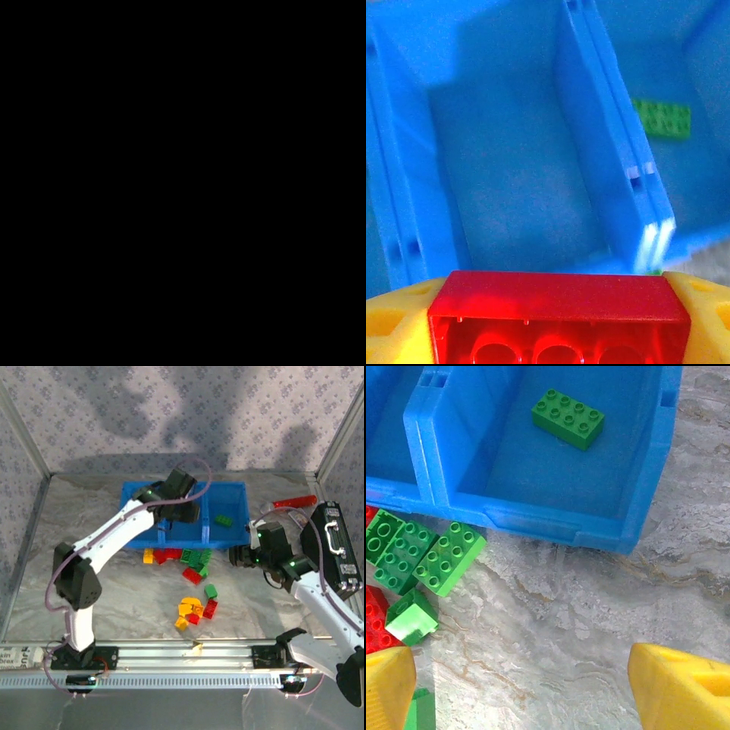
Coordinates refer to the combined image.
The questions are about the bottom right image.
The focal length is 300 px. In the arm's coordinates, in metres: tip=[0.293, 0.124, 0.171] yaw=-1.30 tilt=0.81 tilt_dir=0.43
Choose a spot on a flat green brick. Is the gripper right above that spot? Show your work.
Flat green brick: at (567, 417)
Spot straight below the gripper: (554, 658)
Error right in the picture ≈ 0.026 m
Error up in the picture ≈ 0.211 m
Picture right, in the arm's axes = (cos(yaw), sin(yaw)) = (cos(-1.30), sin(-1.30)) = (0.267, -0.964)
Picture up, in the arm's axes = (-sin(yaw), cos(yaw)) = (0.964, 0.267)
Move = error right * picture right + error up * picture up = 0.026 * (0.267, -0.964) + 0.211 * (0.964, 0.267) = (0.210, 0.031) m
Target = tip + move = (0.293, 0.124) + (0.210, 0.031) = (0.503, 0.155) m
Distance to move = sqrt(0.210^2 + 0.031^2) = 0.212 m
Lined up (within 0.02 m)? 0.212 >= 0.02, so no
